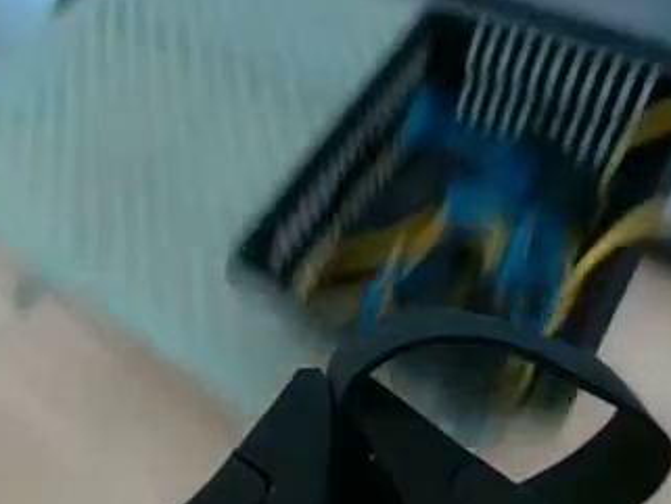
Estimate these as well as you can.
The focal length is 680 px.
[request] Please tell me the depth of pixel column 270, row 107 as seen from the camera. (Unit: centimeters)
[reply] 33.7 centimeters
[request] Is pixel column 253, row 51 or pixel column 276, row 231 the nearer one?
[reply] pixel column 276, row 231
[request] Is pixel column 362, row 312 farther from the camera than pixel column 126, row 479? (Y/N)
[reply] N
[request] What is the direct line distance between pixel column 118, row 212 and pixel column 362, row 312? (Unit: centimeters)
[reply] 12.9 centimeters
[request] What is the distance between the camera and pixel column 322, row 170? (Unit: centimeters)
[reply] 25.3 centimeters
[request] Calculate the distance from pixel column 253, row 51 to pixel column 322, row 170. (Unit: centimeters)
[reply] 13.7 centimeters
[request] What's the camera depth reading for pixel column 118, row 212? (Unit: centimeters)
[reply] 30.5 centimeters
